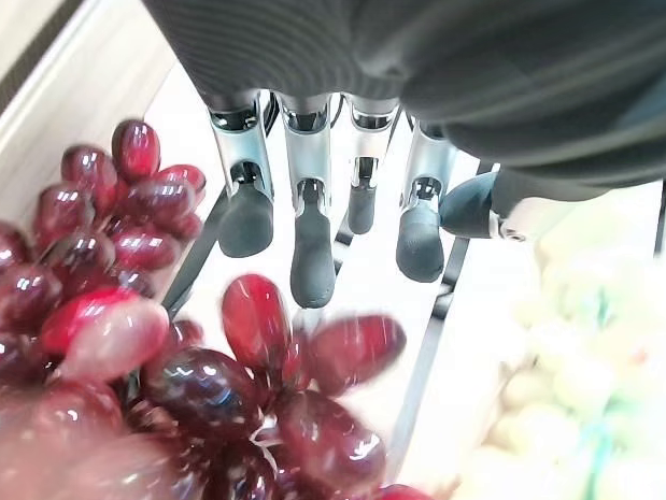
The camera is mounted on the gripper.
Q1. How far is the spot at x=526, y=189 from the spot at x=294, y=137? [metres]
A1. 0.079 m

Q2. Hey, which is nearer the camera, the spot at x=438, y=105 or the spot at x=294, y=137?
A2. The spot at x=438, y=105

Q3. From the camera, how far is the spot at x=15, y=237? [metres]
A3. 0.136 m

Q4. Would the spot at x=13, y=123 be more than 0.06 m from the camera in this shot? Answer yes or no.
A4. Yes

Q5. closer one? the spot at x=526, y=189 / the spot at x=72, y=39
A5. The spot at x=526, y=189

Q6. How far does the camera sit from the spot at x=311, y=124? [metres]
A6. 0.120 m

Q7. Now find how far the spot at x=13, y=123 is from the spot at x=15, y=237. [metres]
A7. 0.043 m

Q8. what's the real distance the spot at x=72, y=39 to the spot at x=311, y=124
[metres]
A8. 0.106 m

